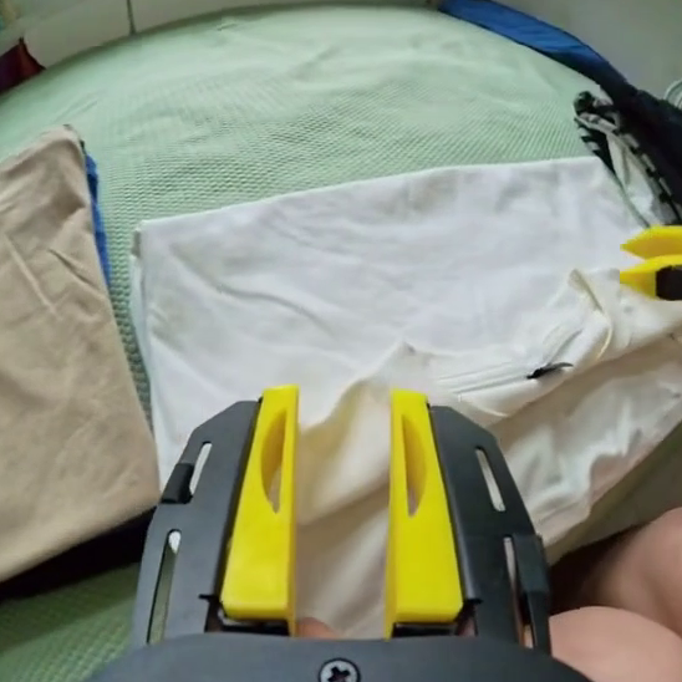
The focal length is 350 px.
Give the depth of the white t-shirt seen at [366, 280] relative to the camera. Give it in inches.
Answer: Estimated at 9.4 inches.
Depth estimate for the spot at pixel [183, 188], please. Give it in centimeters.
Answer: Around 28.4 centimeters.
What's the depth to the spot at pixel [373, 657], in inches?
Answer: It's 1.6 inches away.
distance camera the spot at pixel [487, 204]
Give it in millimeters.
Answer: The camera is 291 millimeters from the spot at pixel [487, 204].
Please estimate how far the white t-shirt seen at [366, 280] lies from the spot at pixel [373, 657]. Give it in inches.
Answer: I'd say 8.6 inches.
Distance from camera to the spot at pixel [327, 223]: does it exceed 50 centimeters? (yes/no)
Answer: No
